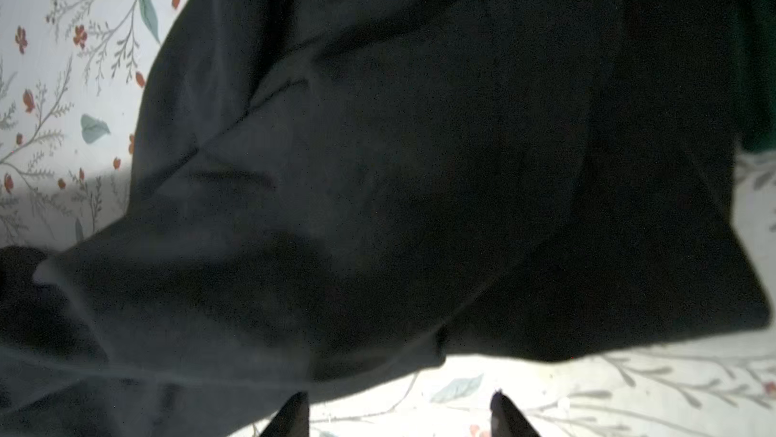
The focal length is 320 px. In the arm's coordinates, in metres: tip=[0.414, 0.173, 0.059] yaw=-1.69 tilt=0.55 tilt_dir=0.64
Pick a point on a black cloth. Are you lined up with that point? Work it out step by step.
Black cloth: pixel (431, 166)
Going straight down, the gripper lands at: (429, 361)
Gap right in the picture: about 0.007 m
Gap up in the picture: about 0.067 m
Picture right, in the arm's axes = (cos(yaw), sin(yaw)) = (cos(-1.69), sin(-1.69)) = (-0.119, -0.993)
Picture up, in the arm's axes = (-sin(yaw), cos(yaw)) = (0.993, -0.119)
Move = gap right * picture right + gap up * picture up = 0.007 * (-0.119, -0.993) + 0.067 * (0.993, -0.119) = (0.066, -0.015) m
Goal = tip + move = (0.414, 0.173) + (0.066, -0.015) = (0.480, 0.158) m
Length of the move = sqrt(0.066^2 + (-0.015)^2) = 0.068 m
Lined up (within 0.02 m)? 0.068 >= 0.02, so no
